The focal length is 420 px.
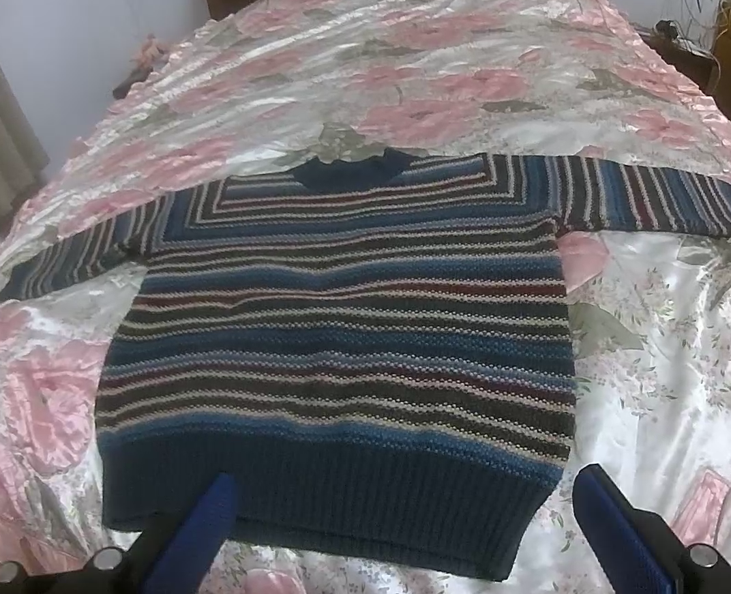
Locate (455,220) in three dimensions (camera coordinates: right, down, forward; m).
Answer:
(0.106, -0.093, 0.492)

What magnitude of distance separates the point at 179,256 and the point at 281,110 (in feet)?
1.492

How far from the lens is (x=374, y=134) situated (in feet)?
2.298

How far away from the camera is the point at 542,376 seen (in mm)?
331

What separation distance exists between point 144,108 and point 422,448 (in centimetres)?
115.7

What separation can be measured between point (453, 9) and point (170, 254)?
1.224 m

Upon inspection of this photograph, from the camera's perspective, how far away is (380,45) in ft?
3.301

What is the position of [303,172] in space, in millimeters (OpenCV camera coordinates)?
(-100, -199, 641)

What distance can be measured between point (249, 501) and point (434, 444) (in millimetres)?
164

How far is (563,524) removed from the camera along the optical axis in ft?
0.846

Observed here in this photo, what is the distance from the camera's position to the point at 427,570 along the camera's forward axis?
26.1cm

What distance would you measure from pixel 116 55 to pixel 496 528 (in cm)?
232.8

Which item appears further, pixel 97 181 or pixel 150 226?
pixel 97 181

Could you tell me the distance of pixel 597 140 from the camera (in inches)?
22.41

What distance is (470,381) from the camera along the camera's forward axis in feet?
1.121

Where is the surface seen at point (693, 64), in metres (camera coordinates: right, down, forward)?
(1.392, -1.113, 1.217)

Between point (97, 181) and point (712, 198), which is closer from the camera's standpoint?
point (712, 198)

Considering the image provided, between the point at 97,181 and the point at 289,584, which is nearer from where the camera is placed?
the point at 289,584

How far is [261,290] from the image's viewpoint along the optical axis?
46.8 cm

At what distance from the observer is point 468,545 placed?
0.263 meters

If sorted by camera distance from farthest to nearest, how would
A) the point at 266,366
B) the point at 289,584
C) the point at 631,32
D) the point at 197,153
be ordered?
the point at 631,32, the point at 197,153, the point at 266,366, the point at 289,584

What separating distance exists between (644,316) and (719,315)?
10.0 cm

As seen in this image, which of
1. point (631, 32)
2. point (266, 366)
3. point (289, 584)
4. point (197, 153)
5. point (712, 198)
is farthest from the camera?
point (631, 32)
